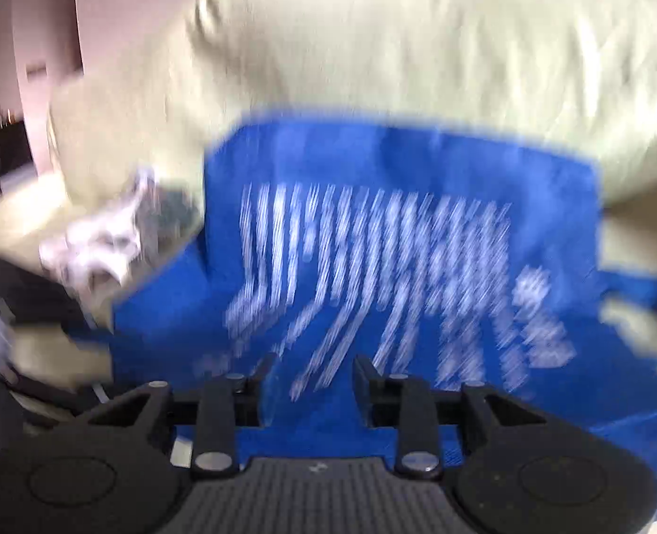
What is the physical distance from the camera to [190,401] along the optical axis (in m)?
0.080

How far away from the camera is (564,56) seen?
1.125ft

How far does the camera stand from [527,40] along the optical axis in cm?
35.7

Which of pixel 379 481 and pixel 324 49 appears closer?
pixel 379 481

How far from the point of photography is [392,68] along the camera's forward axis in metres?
0.463

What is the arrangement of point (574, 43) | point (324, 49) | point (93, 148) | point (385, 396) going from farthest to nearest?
point (93, 148) → point (324, 49) → point (574, 43) → point (385, 396)

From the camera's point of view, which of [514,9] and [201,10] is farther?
[201,10]

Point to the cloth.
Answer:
[107,242]

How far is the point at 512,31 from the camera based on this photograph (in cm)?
36.0

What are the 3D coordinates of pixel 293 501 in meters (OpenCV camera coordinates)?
(-0.005, 0.036, 0.045)

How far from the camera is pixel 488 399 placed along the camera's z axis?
0.254 ft

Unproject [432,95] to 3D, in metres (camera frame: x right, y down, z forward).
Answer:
(0.157, -0.256, 0.462)

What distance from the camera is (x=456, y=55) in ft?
1.362

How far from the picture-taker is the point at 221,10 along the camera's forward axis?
1.654ft

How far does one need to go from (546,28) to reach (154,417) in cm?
57.5

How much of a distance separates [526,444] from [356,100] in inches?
21.63

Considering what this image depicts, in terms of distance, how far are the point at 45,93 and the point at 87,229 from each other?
2.327 meters

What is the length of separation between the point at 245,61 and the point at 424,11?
0.330 meters

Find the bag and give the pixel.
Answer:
[396, 199]
